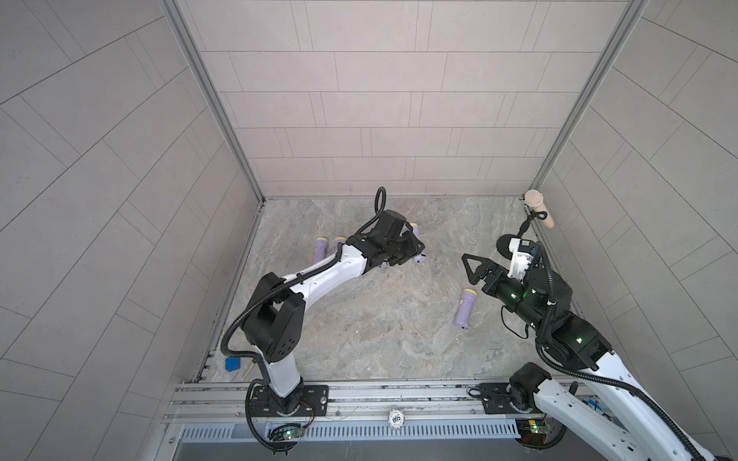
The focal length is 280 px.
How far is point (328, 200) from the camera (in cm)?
120.0
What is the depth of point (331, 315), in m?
0.88
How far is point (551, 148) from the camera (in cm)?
105.5
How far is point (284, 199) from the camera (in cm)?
120.8
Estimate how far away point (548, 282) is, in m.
0.47
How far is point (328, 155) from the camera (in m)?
1.09
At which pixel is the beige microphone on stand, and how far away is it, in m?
(534, 198), 0.823 m
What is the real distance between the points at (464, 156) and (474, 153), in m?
0.04
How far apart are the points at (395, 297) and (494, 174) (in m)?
0.65
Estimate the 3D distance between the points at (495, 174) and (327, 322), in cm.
85.8
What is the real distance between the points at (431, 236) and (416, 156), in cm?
31.8
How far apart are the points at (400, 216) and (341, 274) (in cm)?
22.0
